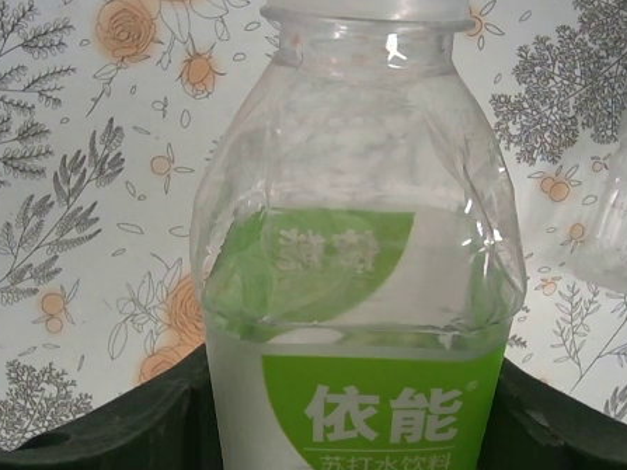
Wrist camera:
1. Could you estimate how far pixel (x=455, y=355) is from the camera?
The camera is 3.4 in from pixel (x=455, y=355).
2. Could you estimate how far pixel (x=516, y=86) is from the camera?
The camera is 11.0 in from pixel (x=516, y=86).
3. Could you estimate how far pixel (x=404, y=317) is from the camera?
The camera is 3.3 in from pixel (x=404, y=317).
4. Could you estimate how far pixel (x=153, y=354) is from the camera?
The camera is 11.4 in from pixel (x=153, y=354).
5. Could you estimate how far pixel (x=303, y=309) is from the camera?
The camera is 3.3 in from pixel (x=303, y=309).
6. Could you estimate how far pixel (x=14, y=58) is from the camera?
The camera is 10.6 in from pixel (x=14, y=58).
